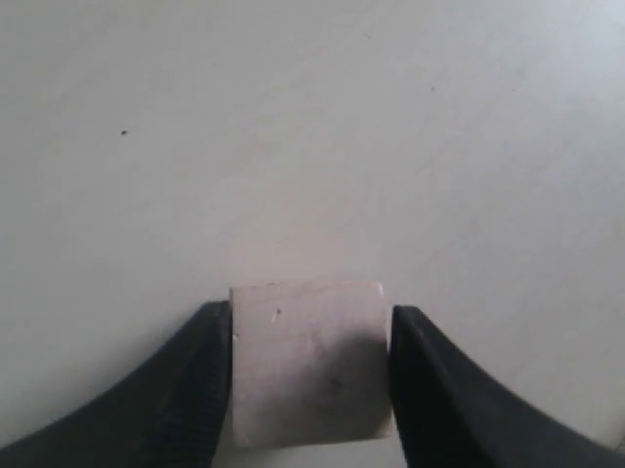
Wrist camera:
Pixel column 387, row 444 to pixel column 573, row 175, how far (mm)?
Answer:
174 mm
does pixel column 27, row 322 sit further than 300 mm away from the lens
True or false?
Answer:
False
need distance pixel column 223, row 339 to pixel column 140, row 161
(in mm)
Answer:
85 mm
